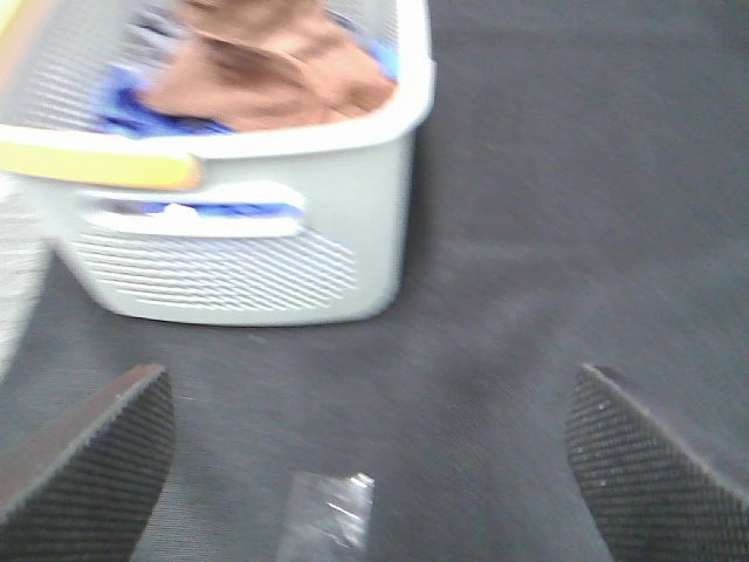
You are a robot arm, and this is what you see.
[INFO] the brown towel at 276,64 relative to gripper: Left 2.8 inches, up 2.0 inches and forward 15.6 inches.
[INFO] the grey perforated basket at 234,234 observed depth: 13.1 inches.
